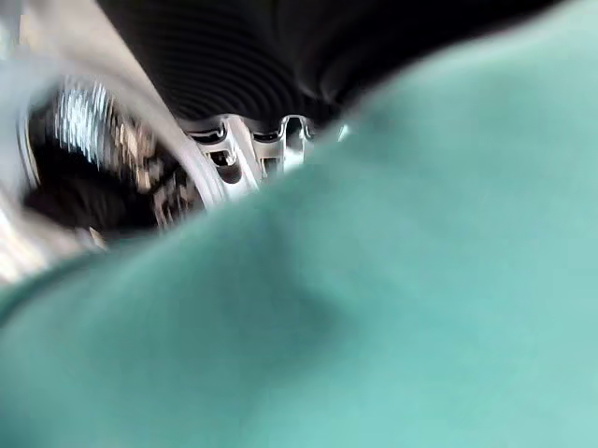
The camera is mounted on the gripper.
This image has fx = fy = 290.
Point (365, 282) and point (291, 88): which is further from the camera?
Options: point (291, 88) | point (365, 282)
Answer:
point (365, 282)
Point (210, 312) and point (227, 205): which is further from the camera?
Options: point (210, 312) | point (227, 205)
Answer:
point (210, 312)
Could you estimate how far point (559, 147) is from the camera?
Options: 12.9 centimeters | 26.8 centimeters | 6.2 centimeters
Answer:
12.9 centimeters
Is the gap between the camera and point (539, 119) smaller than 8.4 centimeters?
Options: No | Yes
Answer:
No
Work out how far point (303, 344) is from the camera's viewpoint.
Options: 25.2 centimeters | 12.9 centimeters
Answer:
12.9 centimeters
